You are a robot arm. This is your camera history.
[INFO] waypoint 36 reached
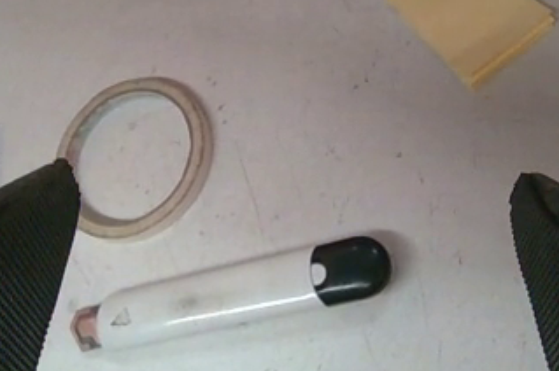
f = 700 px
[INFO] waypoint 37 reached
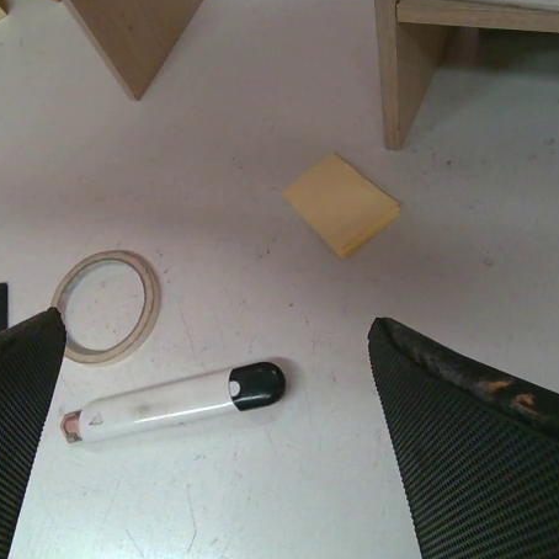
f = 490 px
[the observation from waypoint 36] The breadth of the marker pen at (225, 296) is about 28 mm.
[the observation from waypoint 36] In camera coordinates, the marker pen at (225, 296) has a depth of 317 mm.
